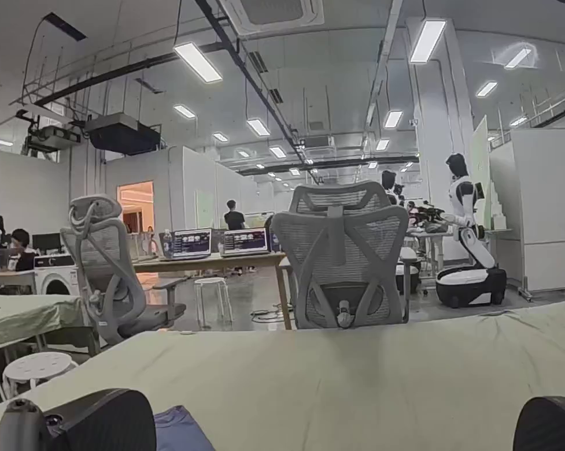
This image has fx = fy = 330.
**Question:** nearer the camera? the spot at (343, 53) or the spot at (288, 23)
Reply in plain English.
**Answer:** For the spot at (343, 53) versus the spot at (288, 23), closer to the camera is the spot at (288, 23).

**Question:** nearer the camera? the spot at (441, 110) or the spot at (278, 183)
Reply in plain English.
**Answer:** For the spot at (441, 110) versus the spot at (278, 183), closer to the camera is the spot at (441, 110).

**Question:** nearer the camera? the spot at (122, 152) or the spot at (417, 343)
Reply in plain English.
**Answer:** For the spot at (122, 152) versus the spot at (417, 343), closer to the camera is the spot at (417, 343).

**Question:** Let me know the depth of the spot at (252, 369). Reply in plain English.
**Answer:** The scene depth at the spot at (252, 369) is 3.0 feet.

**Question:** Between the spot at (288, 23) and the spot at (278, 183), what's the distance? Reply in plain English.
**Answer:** As the crow flies, the spot at (288, 23) to the spot at (278, 183) is 15.8 feet.

